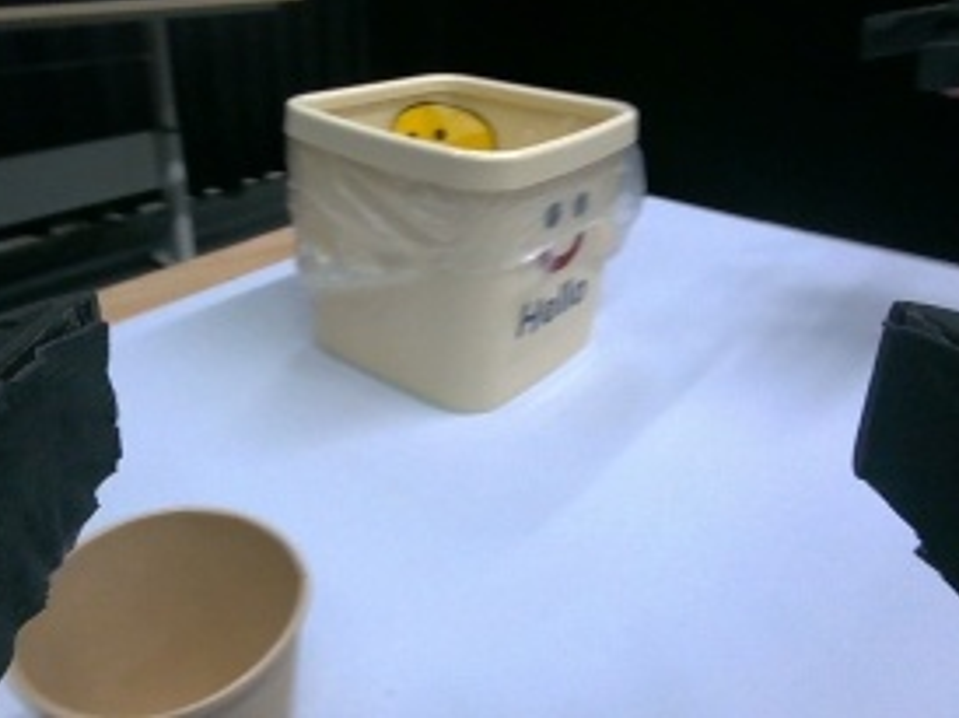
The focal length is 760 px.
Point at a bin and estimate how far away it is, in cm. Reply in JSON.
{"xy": [460, 218], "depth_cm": 36.6}
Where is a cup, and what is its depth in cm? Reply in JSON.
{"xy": [162, 635], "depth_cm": 23.7}
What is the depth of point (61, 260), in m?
2.208
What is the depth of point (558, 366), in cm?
46.4
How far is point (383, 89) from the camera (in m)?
0.488
